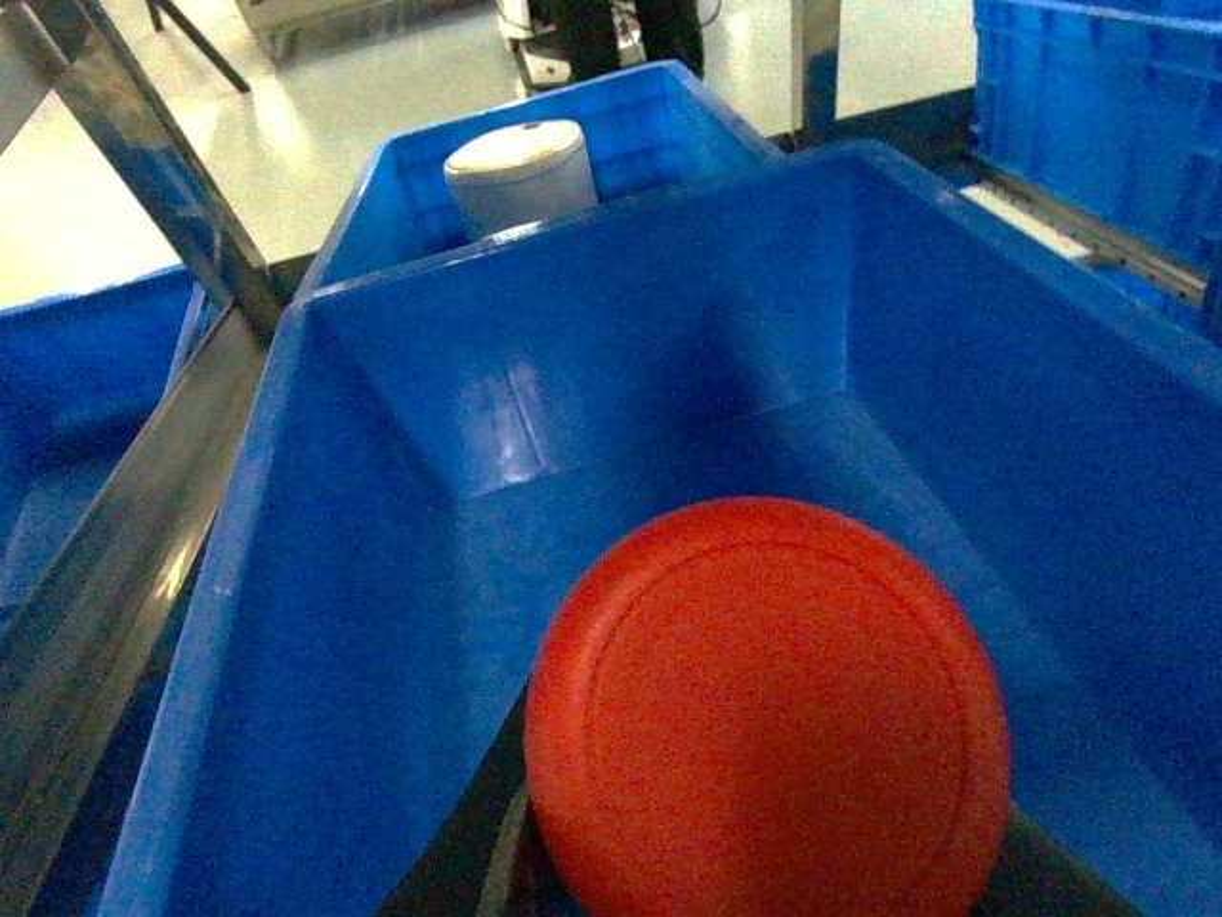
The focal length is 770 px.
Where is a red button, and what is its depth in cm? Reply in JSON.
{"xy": [768, 713], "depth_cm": 6.1}
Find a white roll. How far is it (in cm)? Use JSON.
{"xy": [520, 172], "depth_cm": 72.6}
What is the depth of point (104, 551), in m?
0.537
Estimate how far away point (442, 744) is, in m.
0.396
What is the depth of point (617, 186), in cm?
84.9
